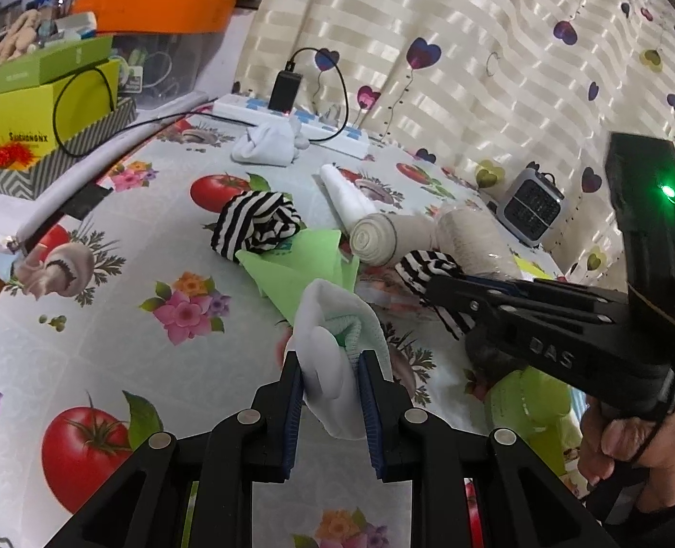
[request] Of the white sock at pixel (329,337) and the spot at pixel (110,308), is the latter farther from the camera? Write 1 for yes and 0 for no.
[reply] 1
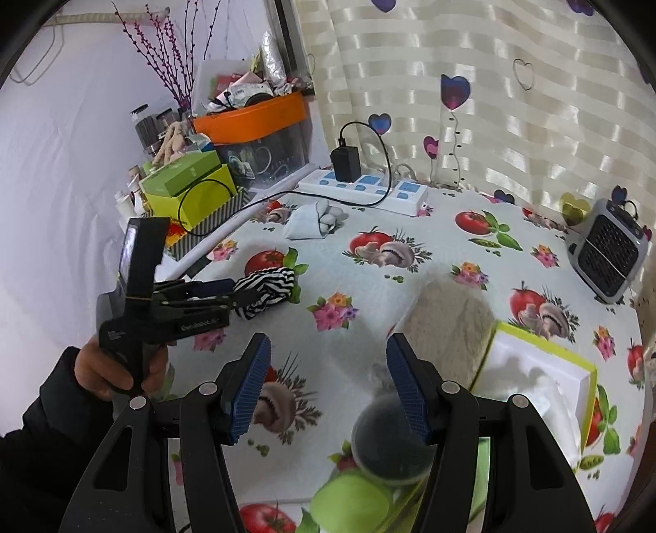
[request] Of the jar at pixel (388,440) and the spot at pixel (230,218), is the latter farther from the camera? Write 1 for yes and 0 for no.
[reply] 1
